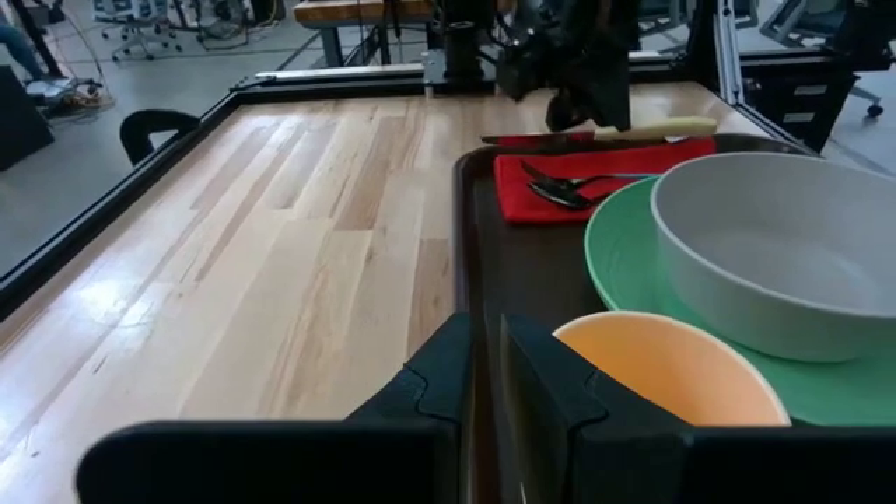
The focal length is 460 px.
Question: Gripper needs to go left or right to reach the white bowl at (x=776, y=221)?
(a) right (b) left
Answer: a

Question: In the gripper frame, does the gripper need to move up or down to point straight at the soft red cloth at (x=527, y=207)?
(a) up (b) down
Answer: b

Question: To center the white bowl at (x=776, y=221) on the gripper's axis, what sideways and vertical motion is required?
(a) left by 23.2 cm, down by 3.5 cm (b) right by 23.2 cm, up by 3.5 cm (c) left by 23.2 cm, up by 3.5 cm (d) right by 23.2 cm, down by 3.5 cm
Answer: d

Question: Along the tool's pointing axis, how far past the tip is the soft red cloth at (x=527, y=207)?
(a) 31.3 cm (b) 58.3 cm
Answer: a

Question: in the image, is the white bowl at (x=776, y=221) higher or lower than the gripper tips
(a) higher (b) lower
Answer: a

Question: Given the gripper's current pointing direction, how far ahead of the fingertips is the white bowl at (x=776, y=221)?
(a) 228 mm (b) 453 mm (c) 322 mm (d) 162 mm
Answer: a

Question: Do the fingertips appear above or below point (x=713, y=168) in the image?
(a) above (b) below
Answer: b

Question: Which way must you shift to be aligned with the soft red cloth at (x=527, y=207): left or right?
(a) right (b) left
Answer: a

